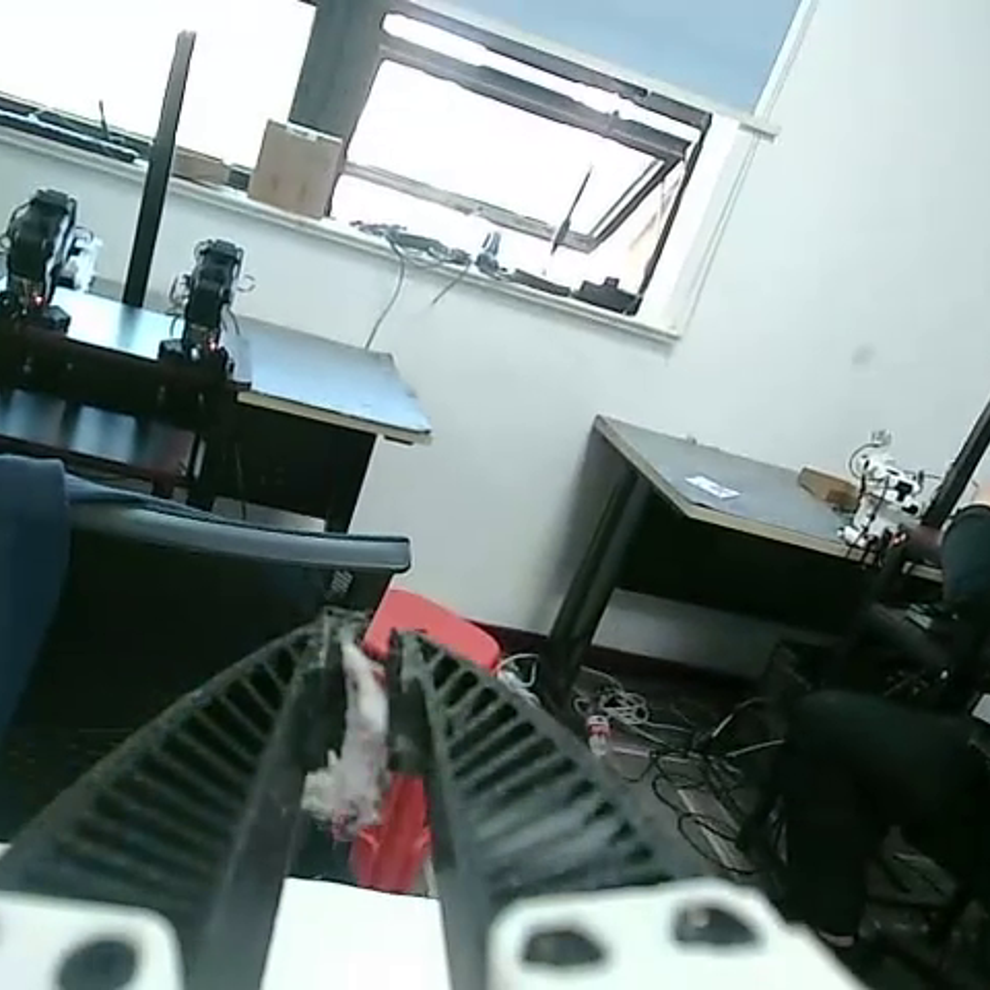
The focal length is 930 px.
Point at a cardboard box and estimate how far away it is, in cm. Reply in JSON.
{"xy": [295, 174], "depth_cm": 197.7}
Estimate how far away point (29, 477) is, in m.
0.554
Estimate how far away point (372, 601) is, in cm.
70.8
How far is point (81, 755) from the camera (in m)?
0.750
